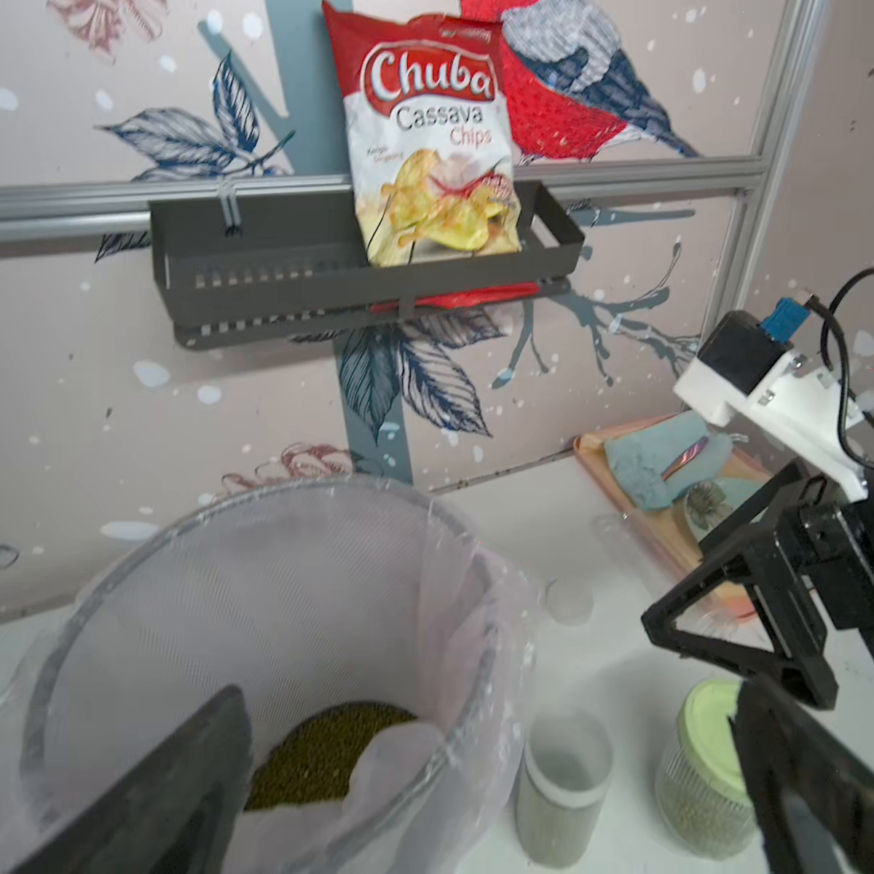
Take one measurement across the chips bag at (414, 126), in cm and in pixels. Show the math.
Physical size ≈ 16.0 cm
Endpoints: (347, 135), (507, 116)
Size in the image = sqrt((507 - 347)^2 + (135 - 116)^2) = 161 px
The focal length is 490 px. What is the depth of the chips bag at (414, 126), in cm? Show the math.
Depth = focal length * physical size / size in the image = 490 * 16.0 / 161 = 48.7 cm
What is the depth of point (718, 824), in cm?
36.2
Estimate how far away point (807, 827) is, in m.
0.080
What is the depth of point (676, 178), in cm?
67.2
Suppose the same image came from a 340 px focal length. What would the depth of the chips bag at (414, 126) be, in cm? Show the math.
Depth = focal length * physical size / size in the image = 340 * 16.0 / 161 = 33.8 cm
